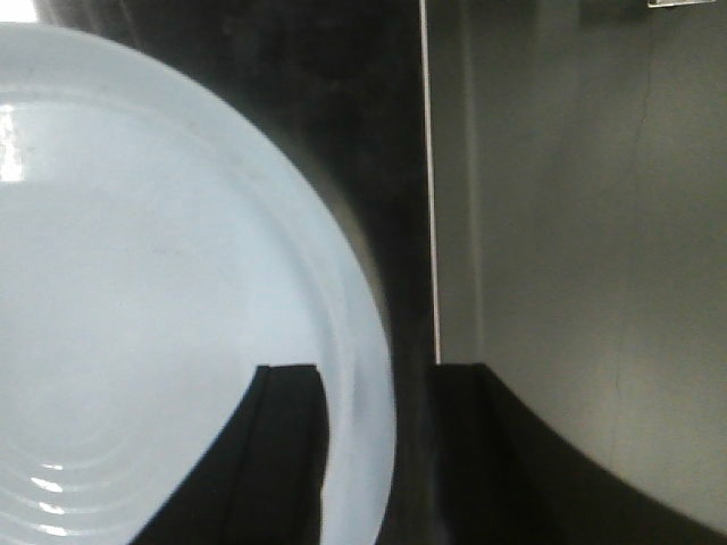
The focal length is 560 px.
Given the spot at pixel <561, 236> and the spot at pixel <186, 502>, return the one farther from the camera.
spot at pixel <561, 236>

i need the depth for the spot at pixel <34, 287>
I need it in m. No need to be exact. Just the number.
0.16

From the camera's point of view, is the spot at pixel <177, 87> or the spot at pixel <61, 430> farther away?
spot at pixel <61, 430>

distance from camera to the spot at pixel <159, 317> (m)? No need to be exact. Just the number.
0.16

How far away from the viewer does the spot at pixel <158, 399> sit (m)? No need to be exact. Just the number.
0.16

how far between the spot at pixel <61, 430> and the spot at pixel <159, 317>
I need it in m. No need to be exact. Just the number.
0.05

